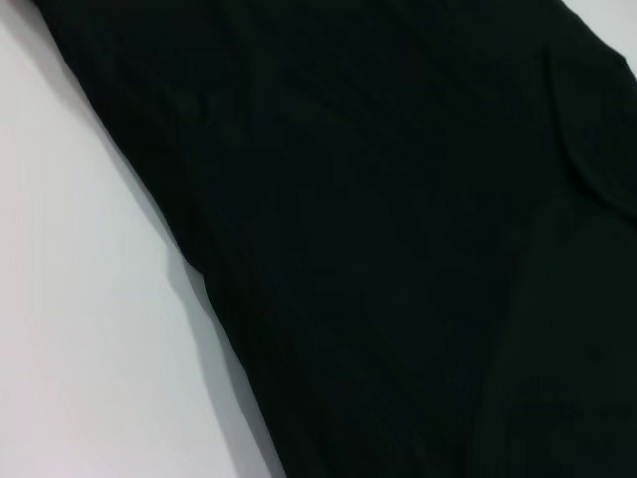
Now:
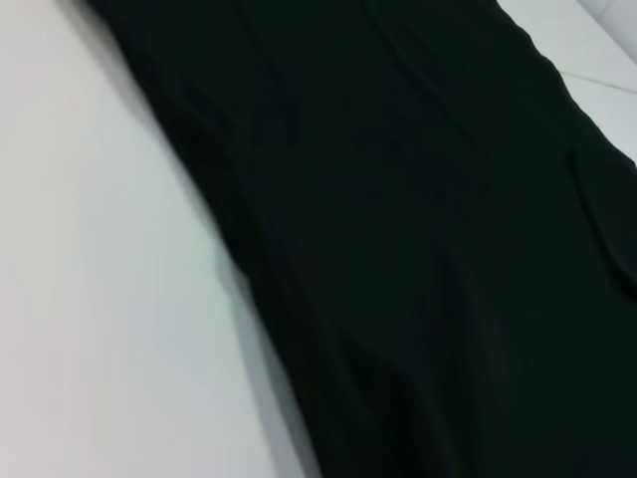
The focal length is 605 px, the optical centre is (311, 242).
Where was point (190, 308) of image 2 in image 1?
[170, 350]
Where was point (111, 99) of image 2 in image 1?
[63, 117]
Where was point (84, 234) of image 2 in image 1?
[47, 288]
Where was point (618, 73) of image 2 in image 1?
out of view
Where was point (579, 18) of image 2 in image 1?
out of view
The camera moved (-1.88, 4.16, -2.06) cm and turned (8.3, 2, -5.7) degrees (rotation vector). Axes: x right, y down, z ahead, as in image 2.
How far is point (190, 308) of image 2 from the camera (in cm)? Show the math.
In image 1: (170, 350)
Lens distortion: small
Without the rotation = (170, 350) rotated by (-8.3, -2, 5.7) degrees = (127, 428)
Shift in y = 428 - 308 = 120 px
Pixels from centre = 428 - 242 = 186 px
Depth = (focal length * move down - pixels from centre * move ahead) / shift = (605 * 4.16 - 186 * (-2.06)) / 120 = (2516.8 - (-383.16)) / 120 = 2899.96 / 120 = 24.2 cm
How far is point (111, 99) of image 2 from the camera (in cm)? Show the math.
In image 1: (63, 117)
Lens distortion: small
Without the rotation = (63, 117) rotated by (-8.3, -2, 5.7) degrees = (53, 180)
Shift in y = 180 - 99 = 81 px
Pixels from centre = 180 - 242 = -62 px
Depth = (focal length * move down - pixels from centre * move ahead) / shift = (605 * 4.16 - (-62) * (-2.06)) / 81 = (2516.8 - 127.72) / 81 = 2389.08 / 81 = 29.5 cm
